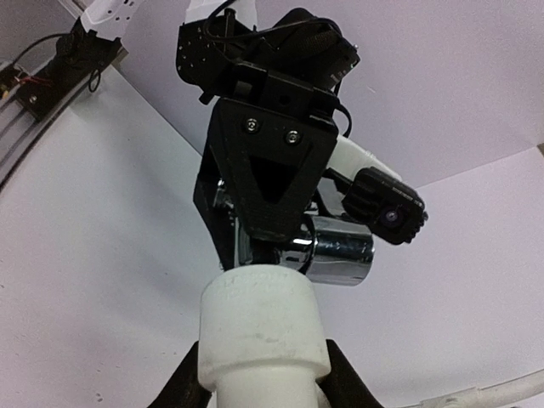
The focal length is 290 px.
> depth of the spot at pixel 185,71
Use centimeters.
About 23.1 cm.
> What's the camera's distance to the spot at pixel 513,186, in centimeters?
About 62.7 cm.
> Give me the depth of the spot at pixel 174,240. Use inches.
About 22.9 in.
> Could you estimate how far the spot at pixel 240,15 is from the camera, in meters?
About 0.234 m.
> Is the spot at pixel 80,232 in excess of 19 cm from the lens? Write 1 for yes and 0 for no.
1
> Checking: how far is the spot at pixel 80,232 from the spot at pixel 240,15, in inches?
About 15.2 in.
